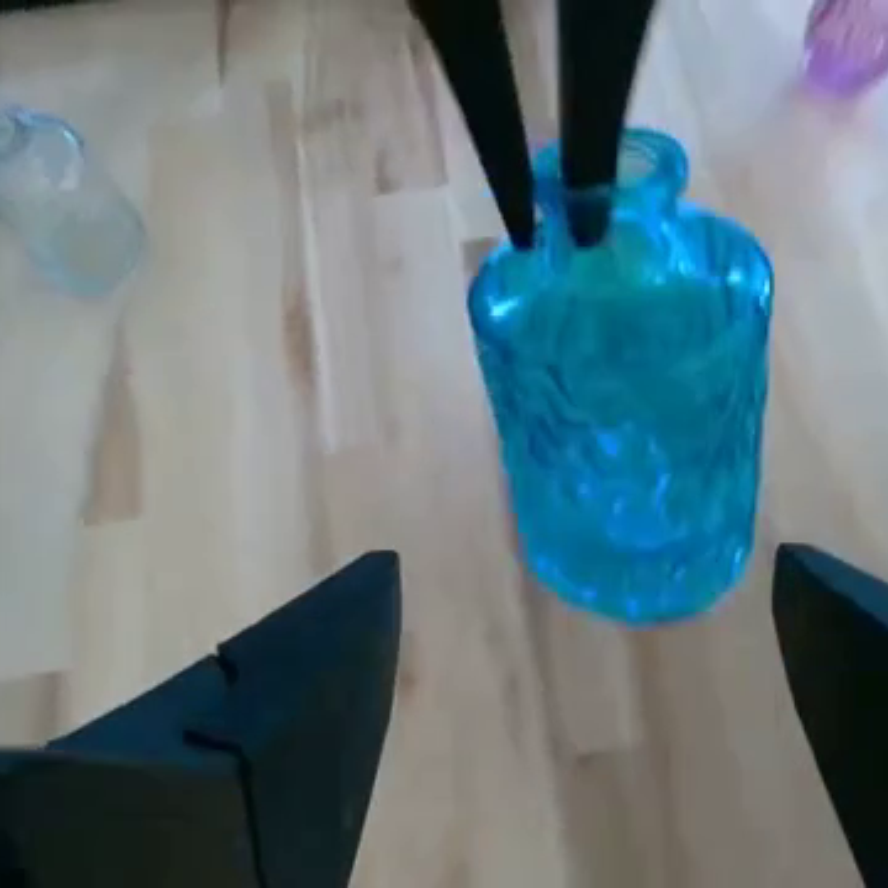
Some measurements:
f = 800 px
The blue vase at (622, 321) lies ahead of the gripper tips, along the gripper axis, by 6 cm.
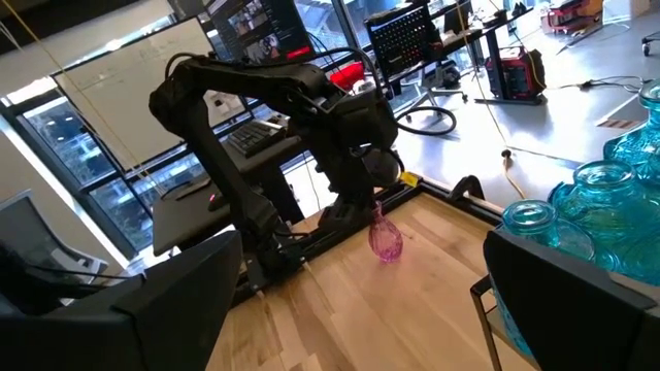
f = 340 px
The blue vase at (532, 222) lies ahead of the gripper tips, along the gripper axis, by 8 cm.
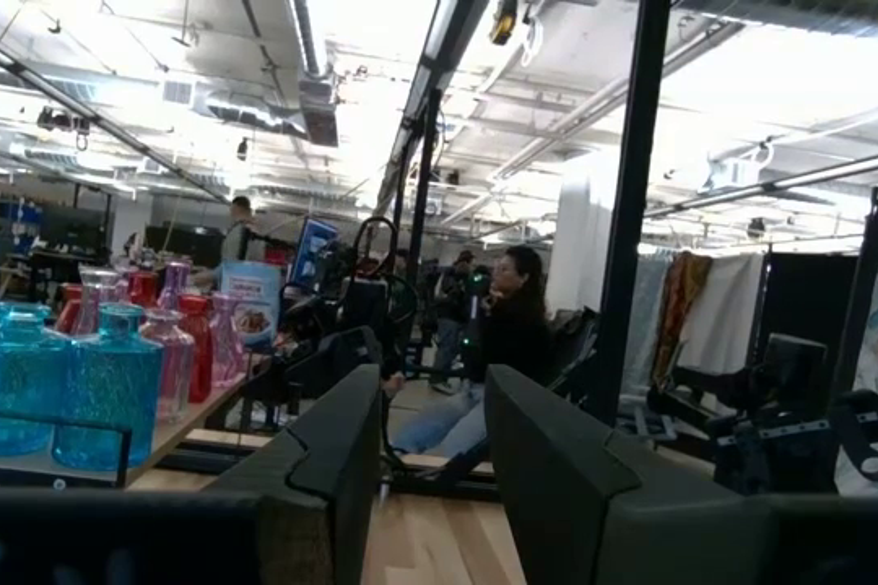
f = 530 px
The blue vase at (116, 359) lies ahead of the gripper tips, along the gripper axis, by 21 cm.
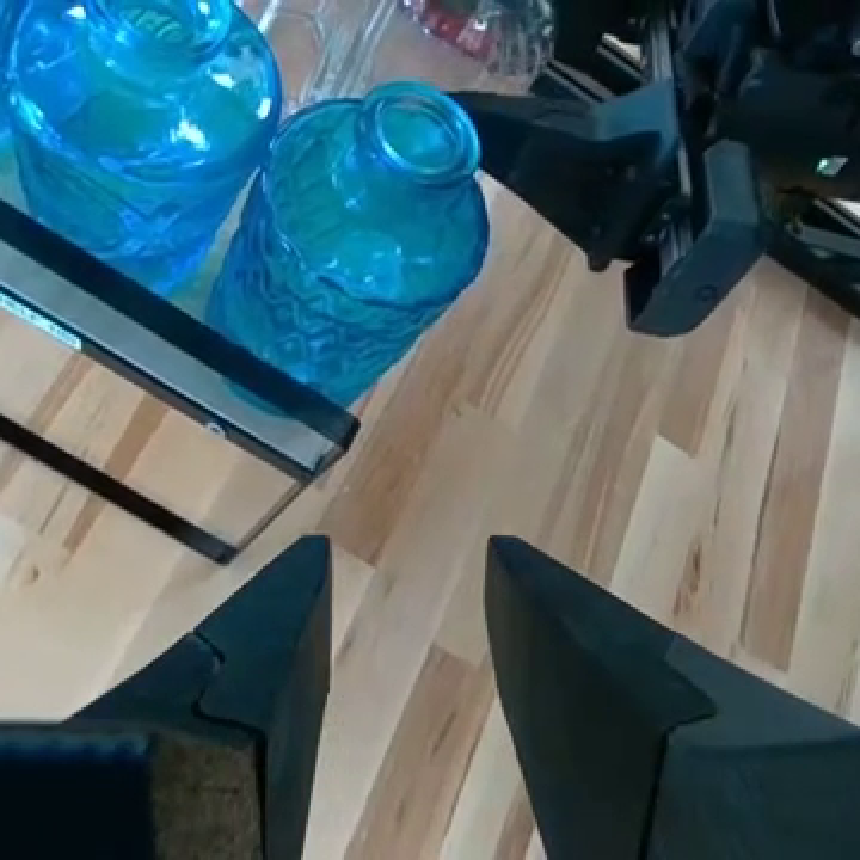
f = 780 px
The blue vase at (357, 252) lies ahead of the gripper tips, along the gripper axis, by 9 cm.
